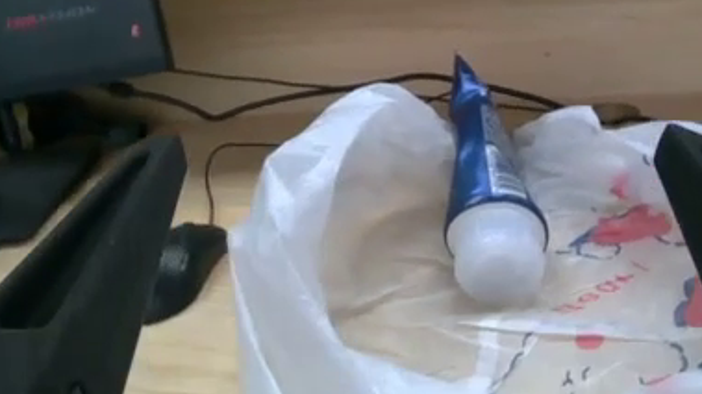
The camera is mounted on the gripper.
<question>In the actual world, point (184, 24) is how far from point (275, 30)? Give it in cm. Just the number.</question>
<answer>9.9</answer>
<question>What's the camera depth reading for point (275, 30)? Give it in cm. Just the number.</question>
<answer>58.9</answer>
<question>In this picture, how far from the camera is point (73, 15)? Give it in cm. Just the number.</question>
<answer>49.4</answer>
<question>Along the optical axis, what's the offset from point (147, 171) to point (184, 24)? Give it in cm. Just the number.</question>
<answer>51.2</answer>
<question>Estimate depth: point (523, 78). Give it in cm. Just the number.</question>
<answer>55.1</answer>
